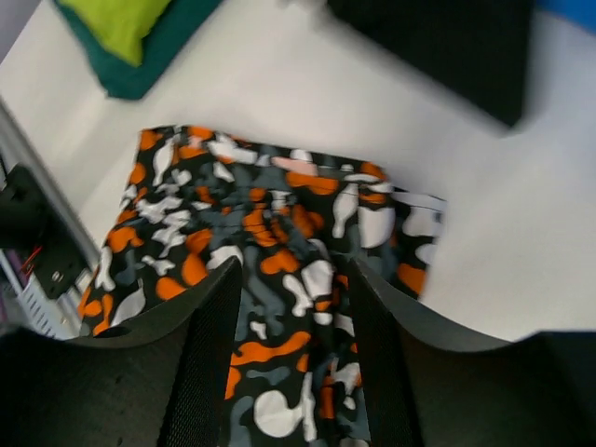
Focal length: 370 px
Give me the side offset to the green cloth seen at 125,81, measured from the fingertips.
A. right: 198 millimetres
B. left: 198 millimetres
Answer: B.
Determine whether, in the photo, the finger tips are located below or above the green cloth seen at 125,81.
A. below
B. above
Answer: A.
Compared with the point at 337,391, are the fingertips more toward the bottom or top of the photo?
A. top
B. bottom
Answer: A.
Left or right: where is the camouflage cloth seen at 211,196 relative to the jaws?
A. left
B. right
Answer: A.
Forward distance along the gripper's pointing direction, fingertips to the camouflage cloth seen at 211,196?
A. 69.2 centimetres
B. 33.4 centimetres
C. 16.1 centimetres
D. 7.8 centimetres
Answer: C.
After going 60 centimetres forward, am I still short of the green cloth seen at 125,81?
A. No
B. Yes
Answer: A.
